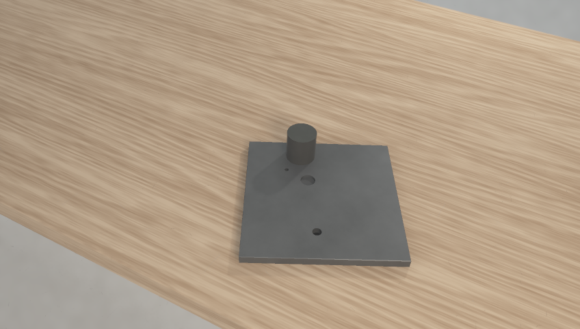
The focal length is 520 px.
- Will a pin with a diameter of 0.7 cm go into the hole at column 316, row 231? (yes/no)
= yes
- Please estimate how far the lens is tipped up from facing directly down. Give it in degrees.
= 47
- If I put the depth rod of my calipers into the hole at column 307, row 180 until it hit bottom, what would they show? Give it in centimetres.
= 0.4
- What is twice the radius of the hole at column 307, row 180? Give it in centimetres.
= 1.7
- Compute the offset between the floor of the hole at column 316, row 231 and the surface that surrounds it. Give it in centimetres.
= 0.8
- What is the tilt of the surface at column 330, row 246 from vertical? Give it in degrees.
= 90
